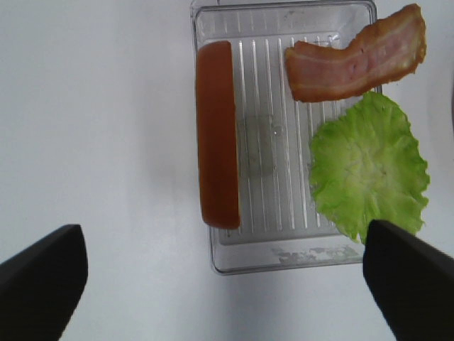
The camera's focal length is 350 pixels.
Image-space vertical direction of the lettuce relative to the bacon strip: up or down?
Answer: down
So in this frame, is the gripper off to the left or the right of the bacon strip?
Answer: left
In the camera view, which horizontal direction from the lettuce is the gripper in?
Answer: left
